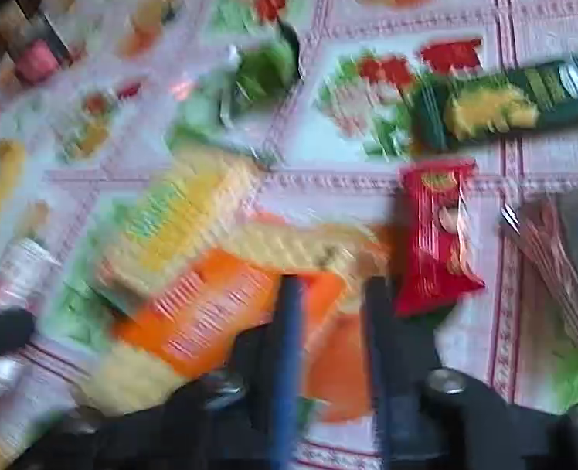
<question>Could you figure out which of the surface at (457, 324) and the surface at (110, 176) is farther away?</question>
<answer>Looks like the surface at (110, 176).</answer>
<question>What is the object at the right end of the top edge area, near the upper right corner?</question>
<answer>It is a dark green packet with a yellowish patch on it.</answer>
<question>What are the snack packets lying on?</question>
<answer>A patterned tablecloth</answer>
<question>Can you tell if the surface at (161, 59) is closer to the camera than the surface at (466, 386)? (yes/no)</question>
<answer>no</answer>
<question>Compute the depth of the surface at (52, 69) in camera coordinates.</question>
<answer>Maybe 433 mm.</answer>
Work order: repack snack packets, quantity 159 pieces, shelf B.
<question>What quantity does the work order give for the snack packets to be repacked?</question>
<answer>The work order gives a quantity of 159 pieces.</answer>
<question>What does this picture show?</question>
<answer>A blurry view past dark gripper fingers shows several colourful packets scattered on a patterned cloth with a printed food or floral design.</answer>
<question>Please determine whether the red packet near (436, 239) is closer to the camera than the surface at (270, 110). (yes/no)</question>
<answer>yes</answer>
